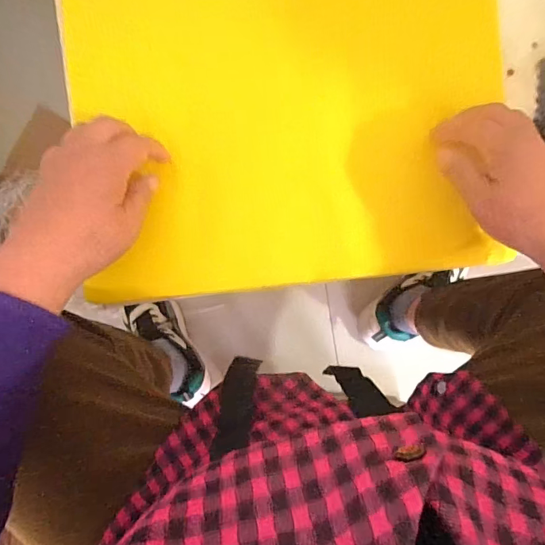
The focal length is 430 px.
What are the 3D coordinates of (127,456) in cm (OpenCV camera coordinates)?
(-12.6, 16.3, 36.8)

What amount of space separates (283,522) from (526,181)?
0.254 metres

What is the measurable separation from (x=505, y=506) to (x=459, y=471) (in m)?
0.023

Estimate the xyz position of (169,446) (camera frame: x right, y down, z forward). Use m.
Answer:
(-0.089, 0.153, 0.364)

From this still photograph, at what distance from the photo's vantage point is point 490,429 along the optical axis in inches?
14.23

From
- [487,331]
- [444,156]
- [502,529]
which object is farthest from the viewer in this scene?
[487,331]

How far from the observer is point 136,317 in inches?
28.22

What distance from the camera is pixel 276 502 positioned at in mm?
189

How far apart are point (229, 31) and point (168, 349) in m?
0.431

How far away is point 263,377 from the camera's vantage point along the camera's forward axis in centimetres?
40.4

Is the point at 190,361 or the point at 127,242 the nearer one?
the point at 127,242

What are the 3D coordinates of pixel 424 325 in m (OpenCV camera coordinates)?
(0.222, 0.080, 0.607)

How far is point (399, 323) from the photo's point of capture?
2.311 ft

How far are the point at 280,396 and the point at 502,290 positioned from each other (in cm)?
28.1

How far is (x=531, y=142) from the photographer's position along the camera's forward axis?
0.293 meters

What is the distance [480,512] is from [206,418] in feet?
0.839

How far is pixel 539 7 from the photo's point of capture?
40.4 centimetres

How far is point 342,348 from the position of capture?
0.781 meters

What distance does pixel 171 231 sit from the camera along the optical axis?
36.9 centimetres

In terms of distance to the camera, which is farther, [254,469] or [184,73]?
[184,73]

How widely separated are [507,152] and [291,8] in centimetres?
22.3

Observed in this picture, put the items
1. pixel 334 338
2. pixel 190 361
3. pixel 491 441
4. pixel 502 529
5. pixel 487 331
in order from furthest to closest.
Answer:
pixel 334 338, pixel 190 361, pixel 487 331, pixel 491 441, pixel 502 529

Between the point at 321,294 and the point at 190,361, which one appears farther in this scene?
the point at 321,294
